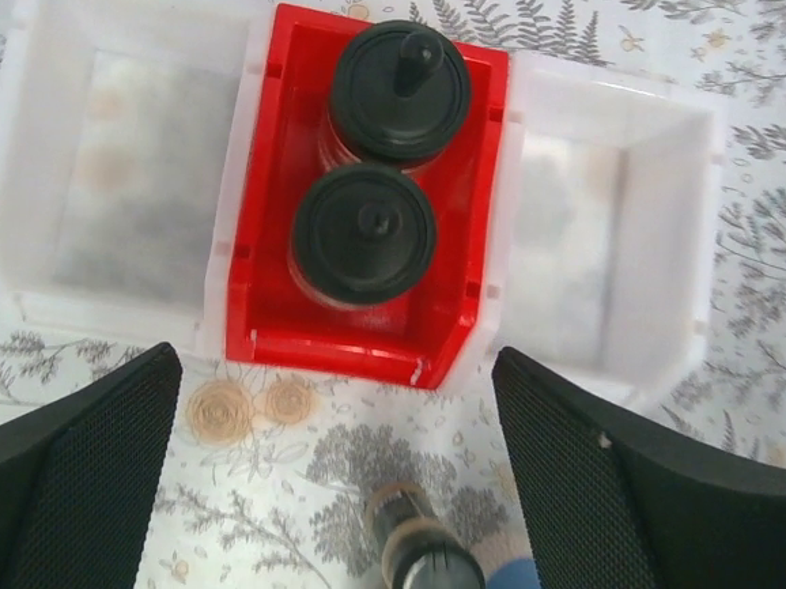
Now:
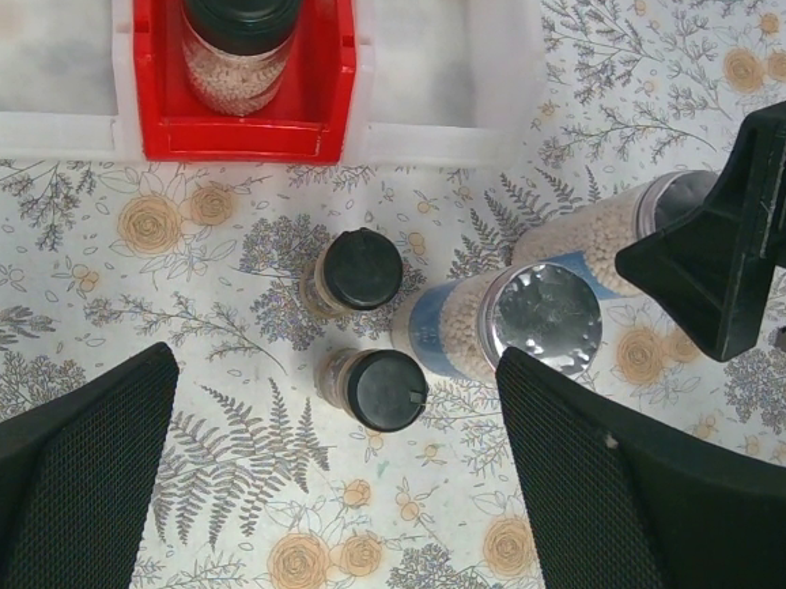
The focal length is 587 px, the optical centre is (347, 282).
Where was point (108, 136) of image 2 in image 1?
[189, 336]
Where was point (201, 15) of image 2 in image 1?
[309, 273]
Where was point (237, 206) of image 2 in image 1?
[316, 406]
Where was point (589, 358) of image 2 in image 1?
out of view
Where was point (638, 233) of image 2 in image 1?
out of view
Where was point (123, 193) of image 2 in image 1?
[198, 375]
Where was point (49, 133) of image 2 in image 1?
[130, 326]
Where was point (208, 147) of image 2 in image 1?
[295, 360]
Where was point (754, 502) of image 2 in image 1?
on the gripper
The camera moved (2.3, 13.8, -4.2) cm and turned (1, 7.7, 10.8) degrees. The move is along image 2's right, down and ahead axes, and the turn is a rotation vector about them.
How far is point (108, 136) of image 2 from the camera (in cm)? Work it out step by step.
In image 1: (189, 336)
Lens distortion: small
Corrected for the turn = (189, 336) rotated by (-1, -7.7, -10.8) degrees = (116, 387)
Shift in y = 387 - 136 = 251 px
Pixels from centre = 387 - 282 = 105 px
Depth = (focal length · move down - pixels from centre · move ahead) / shift = (587 · 13.8 - 105 · (-4.2)) / 251 = (8100.6 - (-441)) / 251 = 8541.6 / 251 = 34.0 cm
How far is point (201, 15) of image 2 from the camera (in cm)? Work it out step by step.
In image 1: (309, 273)
Lens distortion: small
Corrected for the turn = (309, 273) rotated by (-1, -7.7, -10.8) degrees = (229, 298)
Shift in y = 298 - 15 = 283 px
Pixels from centre = 298 - 282 = 16 px
Depth = (focal length · move down - pixels from centre · move ahead) / shift = (587 · 13.8 - 16 · (-4.2)) / 283 = (8100.6 - (-67.2)) / 283 = 8167.8 / 283 = 28.9 cm
